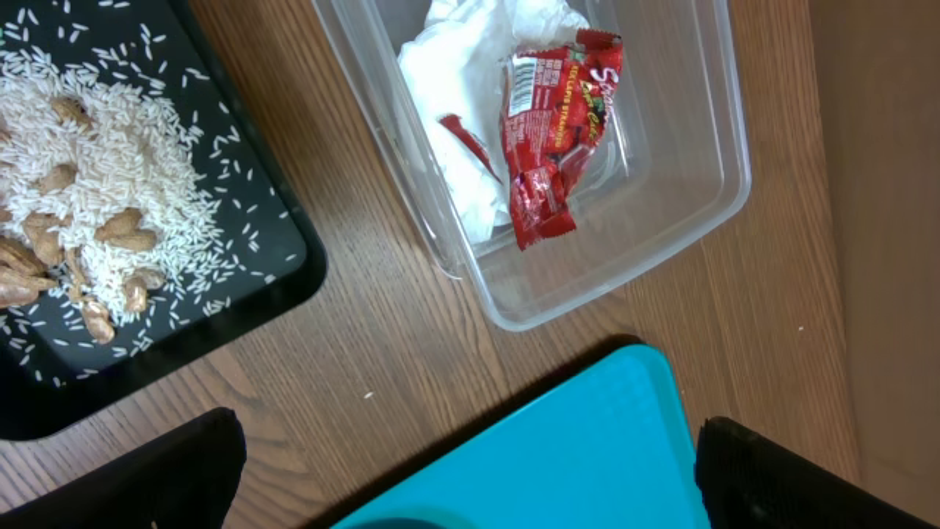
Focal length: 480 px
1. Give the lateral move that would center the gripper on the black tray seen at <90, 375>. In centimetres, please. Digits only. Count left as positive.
22.2
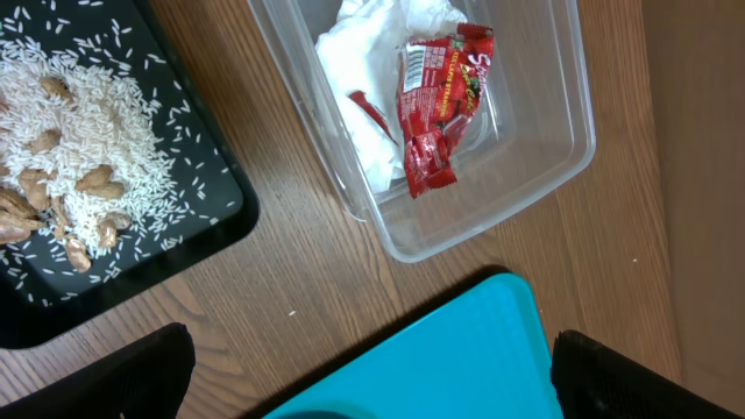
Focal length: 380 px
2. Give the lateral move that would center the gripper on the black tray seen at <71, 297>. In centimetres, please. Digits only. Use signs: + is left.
22.2
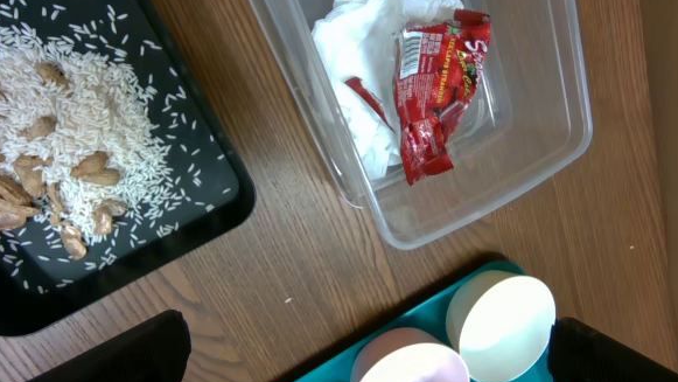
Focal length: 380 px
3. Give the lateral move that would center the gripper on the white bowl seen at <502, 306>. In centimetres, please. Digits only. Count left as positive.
-13.0
